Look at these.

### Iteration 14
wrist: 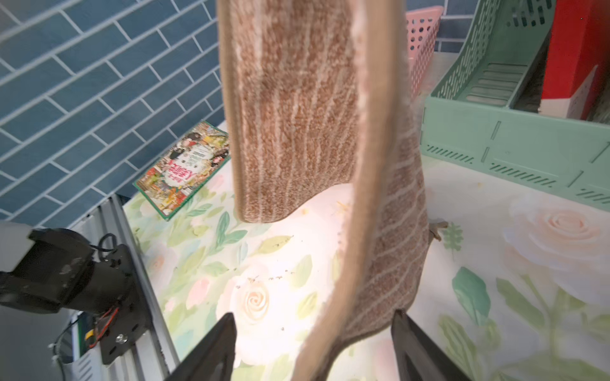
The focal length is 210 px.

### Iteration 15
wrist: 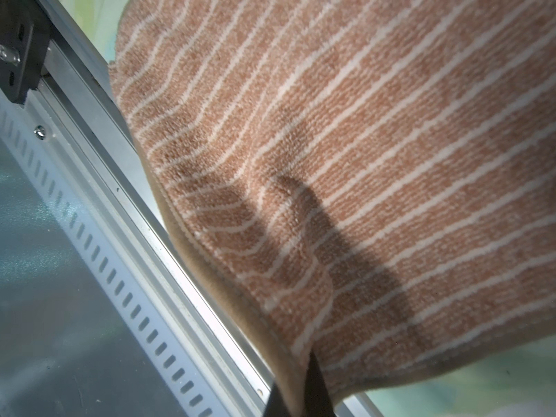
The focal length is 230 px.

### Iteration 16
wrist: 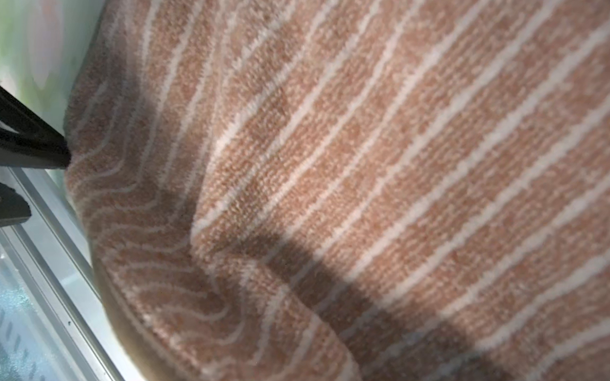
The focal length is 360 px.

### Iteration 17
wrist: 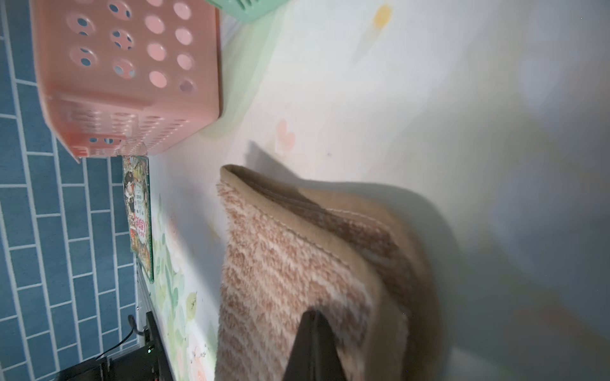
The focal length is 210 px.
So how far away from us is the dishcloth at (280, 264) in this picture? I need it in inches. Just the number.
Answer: 3.9
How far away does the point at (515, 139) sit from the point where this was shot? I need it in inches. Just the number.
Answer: 2.0
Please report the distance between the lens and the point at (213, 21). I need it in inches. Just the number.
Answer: 5.9
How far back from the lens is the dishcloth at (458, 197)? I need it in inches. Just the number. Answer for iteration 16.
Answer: 3.4
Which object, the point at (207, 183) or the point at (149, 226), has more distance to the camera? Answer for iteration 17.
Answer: point at (149, 226)
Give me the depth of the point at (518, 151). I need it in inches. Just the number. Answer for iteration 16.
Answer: 3.2
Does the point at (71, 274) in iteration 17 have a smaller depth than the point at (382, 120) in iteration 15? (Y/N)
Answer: N.
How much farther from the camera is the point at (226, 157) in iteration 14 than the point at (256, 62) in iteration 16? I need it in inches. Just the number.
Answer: 14.9
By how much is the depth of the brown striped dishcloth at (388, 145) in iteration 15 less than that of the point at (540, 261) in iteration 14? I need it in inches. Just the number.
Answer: 5.4
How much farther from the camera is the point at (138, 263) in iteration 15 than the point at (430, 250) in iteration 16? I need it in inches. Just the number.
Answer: 3.4
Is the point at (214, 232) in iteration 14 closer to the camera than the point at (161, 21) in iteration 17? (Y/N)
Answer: N.
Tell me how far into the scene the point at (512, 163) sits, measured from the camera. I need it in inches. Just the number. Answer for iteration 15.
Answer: 2.9
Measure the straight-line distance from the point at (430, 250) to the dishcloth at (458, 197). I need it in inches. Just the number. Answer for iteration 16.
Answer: 0.6
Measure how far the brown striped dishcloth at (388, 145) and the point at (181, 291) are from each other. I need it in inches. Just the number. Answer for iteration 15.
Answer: 6.0
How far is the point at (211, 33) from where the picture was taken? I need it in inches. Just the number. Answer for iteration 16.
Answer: 4.8
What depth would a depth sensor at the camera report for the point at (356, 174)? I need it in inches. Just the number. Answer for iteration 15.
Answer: 3.5
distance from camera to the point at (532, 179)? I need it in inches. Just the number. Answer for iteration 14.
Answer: 10.0
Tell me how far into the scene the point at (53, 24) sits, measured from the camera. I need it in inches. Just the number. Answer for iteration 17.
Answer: 3.8
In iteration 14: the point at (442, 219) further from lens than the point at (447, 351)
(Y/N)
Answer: Y.
